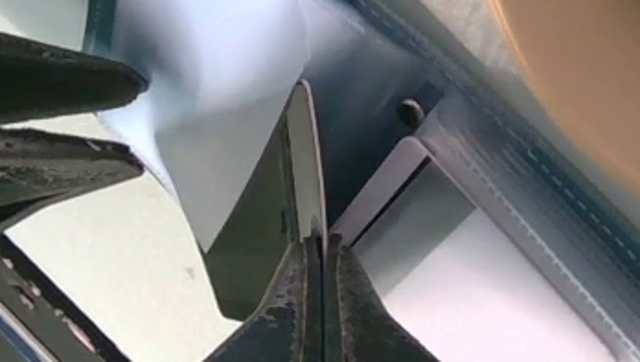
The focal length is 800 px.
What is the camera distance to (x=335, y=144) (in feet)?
0.52

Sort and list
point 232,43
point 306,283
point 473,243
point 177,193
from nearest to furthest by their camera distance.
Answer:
point 306,283 → point 473,243 → point 232,43 → point 177,193

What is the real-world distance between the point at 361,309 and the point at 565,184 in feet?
0.17

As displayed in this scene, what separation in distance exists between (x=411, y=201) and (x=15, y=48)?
97 mm

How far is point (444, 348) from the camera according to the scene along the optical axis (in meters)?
0.16

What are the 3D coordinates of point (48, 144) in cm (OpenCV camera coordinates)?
(-6.0, -0.8, 17.6)

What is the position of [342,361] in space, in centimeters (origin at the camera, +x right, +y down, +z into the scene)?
(0.3, 2.0, 8.9)

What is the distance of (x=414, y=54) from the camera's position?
0.14m

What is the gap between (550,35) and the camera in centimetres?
8.6

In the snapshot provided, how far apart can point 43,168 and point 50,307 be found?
180 mm

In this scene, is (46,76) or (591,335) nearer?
(591,335)

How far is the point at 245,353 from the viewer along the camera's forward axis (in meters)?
0.09

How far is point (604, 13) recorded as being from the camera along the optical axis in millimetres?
91

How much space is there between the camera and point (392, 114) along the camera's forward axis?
0.15m

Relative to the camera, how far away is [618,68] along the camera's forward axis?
0.09 meters

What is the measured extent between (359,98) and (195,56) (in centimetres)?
4.5

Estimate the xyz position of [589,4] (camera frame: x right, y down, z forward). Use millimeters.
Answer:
(31, -20, 90)

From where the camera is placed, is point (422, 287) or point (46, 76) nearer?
point (422, 287)

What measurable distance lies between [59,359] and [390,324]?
302 millimetres

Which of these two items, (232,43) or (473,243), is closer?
(473,243)

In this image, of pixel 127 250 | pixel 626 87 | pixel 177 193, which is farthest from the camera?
pixel 127 250

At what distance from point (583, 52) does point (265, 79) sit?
0.286 ft

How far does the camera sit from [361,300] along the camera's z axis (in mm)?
111
